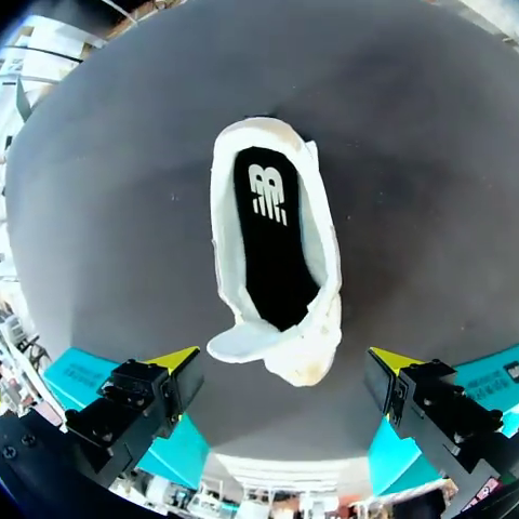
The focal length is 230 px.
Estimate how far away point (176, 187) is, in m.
0.242
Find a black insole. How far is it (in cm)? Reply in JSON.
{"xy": [266, 235], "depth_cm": 21.1}
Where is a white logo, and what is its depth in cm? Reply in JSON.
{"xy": [266, 181], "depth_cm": 19.3}
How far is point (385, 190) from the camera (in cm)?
22.6
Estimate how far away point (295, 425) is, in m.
0.363
